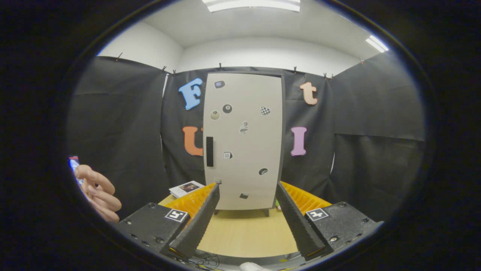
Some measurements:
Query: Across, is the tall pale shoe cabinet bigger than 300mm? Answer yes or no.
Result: yes
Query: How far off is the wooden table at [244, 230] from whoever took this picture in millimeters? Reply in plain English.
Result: About 508mm.
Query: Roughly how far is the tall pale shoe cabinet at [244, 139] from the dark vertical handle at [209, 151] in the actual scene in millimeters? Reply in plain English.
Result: I get 178mm.
